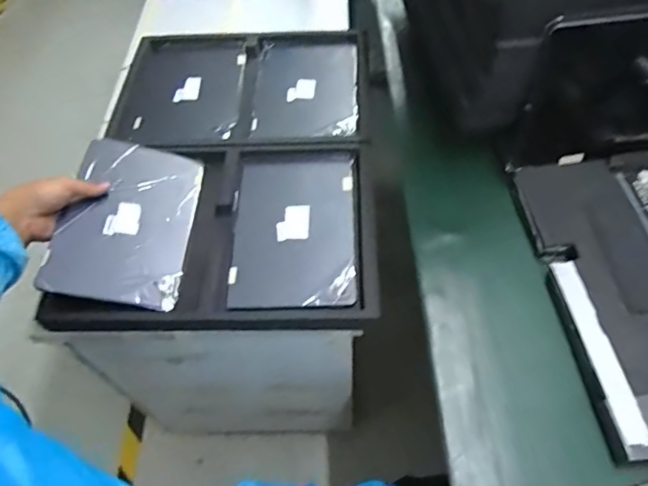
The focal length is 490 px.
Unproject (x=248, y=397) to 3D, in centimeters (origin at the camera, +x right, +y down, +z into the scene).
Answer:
(-13.3, 27.2, 86.4)

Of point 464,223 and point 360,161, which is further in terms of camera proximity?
point 360,161

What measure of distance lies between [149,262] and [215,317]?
0.123 meters

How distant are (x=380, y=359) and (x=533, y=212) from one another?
633 mm

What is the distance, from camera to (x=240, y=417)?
97.2cm

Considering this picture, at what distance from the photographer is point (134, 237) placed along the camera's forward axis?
0.650 m

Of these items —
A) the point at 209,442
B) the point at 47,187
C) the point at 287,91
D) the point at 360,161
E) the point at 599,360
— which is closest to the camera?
the point at 599,360

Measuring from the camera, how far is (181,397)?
2.865 ft

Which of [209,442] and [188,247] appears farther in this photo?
[209,442]

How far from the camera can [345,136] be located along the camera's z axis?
757mm

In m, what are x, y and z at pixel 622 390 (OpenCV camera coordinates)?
(0.255, 0.126, 0.420)

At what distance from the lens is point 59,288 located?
1.928ft

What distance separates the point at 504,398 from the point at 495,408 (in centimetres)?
1.3

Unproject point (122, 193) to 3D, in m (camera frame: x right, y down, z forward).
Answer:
(-0.274, -0.068, 0.671)

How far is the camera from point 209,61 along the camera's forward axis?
87.5 centimetres

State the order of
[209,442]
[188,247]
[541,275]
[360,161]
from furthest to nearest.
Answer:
[209,442]
[360,161]
[188,247]
[541,275]

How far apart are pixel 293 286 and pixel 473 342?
0.787 feet

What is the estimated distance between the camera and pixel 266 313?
1.984ft

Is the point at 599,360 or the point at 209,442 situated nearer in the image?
the point at 599,360

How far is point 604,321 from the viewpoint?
1.478ft

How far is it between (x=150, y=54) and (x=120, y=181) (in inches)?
12.54

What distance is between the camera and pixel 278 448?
108.5 cm

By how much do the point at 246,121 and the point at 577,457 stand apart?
629 mm
